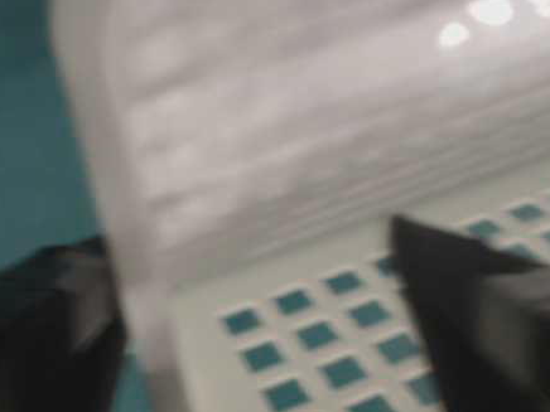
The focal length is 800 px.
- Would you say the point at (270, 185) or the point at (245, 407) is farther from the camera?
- It's the point at (270, 185).
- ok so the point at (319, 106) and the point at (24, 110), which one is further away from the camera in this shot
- The point at (319, 106).
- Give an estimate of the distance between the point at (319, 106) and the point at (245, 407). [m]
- Looks like 0.088 m.
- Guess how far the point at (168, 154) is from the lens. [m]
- 0.224 m.
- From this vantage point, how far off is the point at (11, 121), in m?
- Estimated at 0.203 m.
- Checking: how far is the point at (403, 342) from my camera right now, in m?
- 0.214 m or so.
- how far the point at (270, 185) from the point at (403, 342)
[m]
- Best guess: 0.061 m.
